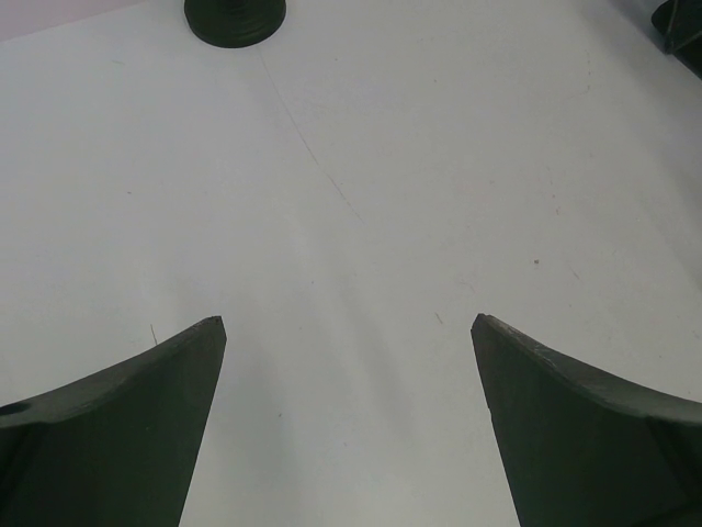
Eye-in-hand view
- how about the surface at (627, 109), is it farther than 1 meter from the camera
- no
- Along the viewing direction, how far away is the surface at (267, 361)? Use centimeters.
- In camera coordinates, the surface at (267, 361) has a depth of 34.8 centimeters.
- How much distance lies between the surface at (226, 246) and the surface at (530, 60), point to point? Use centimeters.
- Between the surface at (226, 246) and the surface at (530, 60), the distance is 37.3 centimeters.
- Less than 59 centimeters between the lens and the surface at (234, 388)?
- yes
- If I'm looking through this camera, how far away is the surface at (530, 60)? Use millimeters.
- The distance between the lens and the surface at (530, 60) is 457 millimeters.
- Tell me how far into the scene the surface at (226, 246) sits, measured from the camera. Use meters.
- The depth of the surface at (226, 246) is 0.382 meters.
